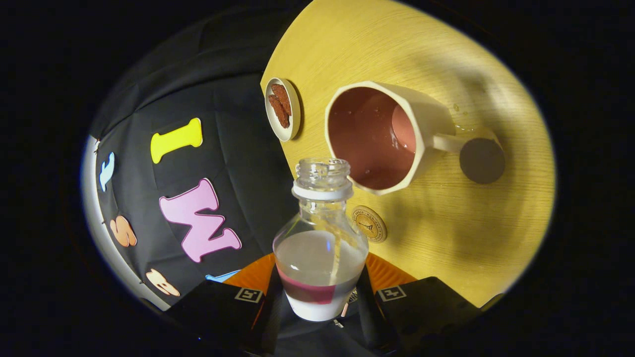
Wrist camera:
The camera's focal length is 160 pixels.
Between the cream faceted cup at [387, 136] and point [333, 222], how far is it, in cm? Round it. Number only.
14
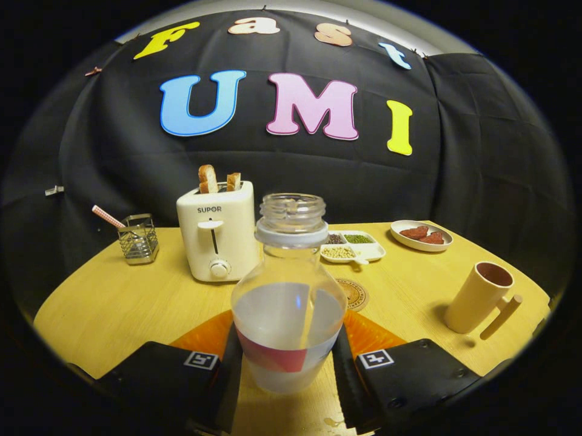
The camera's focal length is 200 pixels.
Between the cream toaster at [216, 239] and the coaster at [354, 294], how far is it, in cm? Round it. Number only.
24
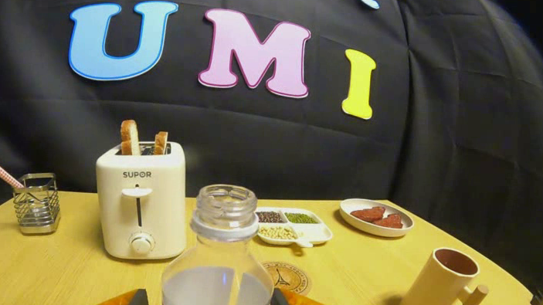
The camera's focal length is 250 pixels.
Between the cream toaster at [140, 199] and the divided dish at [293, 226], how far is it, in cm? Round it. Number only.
32
